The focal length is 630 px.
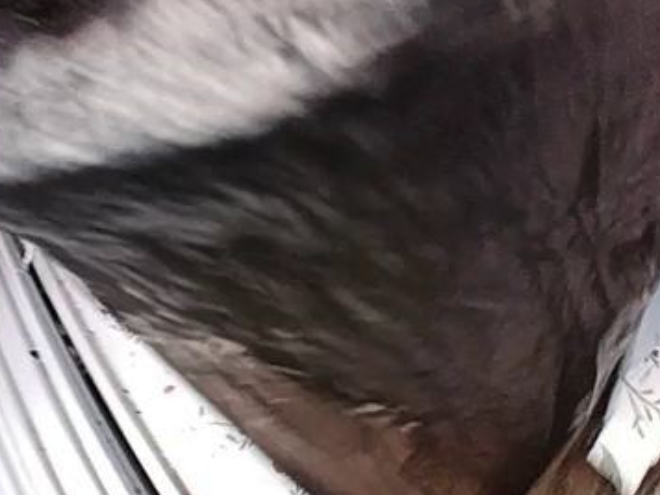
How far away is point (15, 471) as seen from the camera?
37.7 centimetres

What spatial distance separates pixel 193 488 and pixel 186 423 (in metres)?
0.039

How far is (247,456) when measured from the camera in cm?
32.8

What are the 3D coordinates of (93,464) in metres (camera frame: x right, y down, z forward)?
(-0.147, 0.135, 0.360)

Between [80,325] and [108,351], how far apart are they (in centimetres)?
3.7

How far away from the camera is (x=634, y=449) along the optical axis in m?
0.261

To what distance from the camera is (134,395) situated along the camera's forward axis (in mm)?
372

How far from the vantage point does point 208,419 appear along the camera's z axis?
0.347 meters

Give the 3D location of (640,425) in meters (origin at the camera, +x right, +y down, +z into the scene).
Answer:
(0.146, 0.082, 0.265)

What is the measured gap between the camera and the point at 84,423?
376 millimetres

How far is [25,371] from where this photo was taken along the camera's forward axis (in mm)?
414

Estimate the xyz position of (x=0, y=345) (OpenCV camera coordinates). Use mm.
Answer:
(-251, 73, 435)

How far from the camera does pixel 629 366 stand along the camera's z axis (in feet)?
0.913

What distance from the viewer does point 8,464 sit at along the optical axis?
0.383 meters
